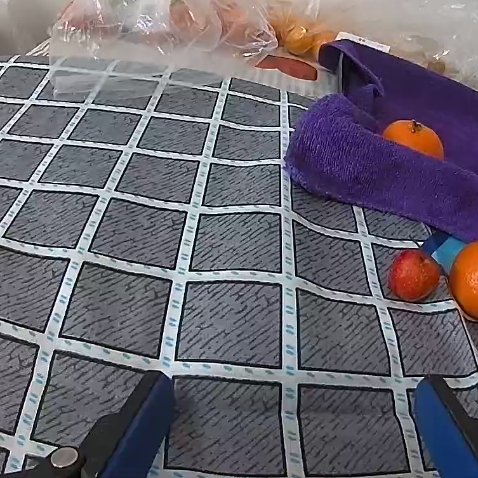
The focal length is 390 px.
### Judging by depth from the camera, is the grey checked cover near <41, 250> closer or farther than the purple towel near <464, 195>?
Closer

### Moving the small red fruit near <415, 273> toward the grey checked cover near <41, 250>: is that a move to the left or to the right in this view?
Left

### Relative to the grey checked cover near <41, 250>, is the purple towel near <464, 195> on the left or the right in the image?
Right

